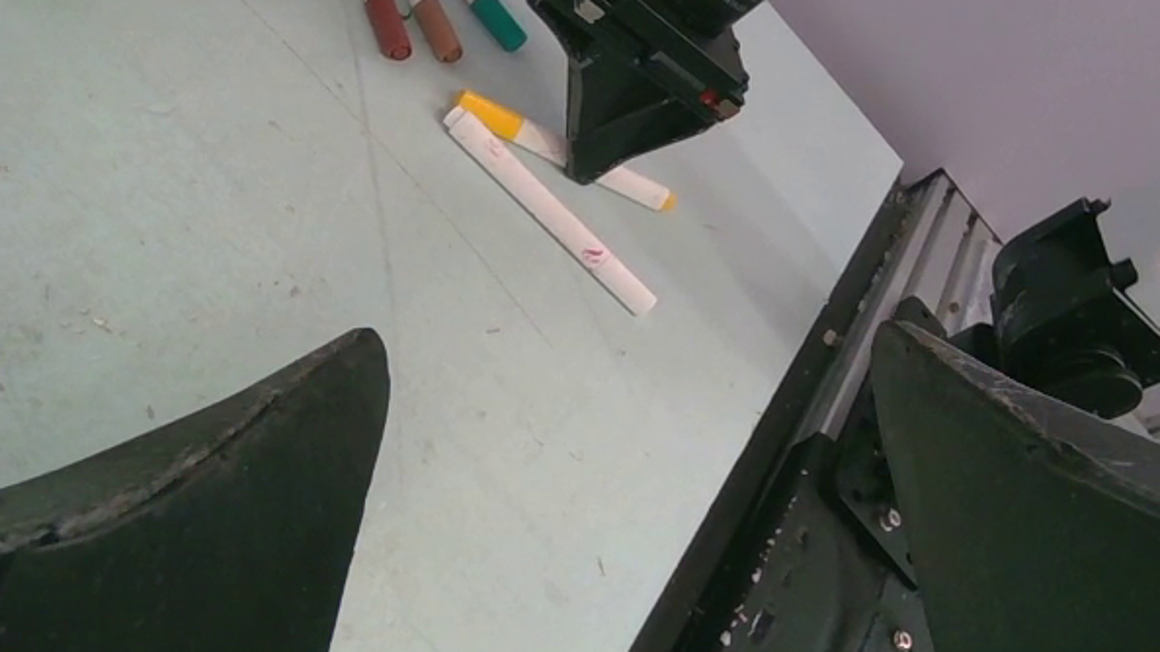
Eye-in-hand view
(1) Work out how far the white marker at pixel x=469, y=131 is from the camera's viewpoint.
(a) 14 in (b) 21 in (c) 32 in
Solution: a
